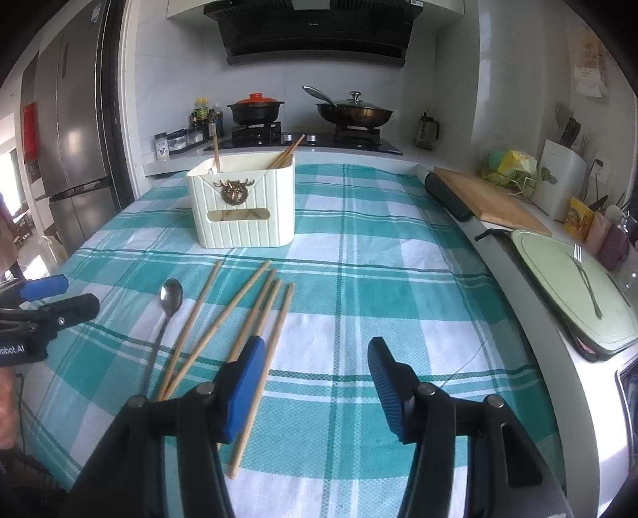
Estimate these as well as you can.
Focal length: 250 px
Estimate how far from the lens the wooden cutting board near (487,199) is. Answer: approx. 40.5 centimeters
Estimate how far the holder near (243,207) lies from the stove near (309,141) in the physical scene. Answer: approx. 64.0 centimeters
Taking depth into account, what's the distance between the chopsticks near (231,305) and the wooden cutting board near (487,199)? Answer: approx. 51.6 centimeters
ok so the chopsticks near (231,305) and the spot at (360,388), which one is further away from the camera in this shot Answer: the chopsticks near (231,305)
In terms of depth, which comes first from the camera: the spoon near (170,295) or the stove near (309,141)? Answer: the spoon
